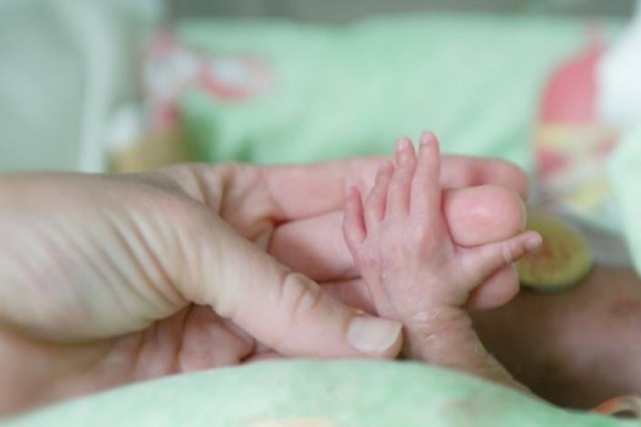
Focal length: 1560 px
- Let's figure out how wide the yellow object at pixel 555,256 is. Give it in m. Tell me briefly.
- Roughly 0.024 m.
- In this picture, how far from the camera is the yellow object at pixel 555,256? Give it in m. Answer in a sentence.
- I'd say 0.545 m.
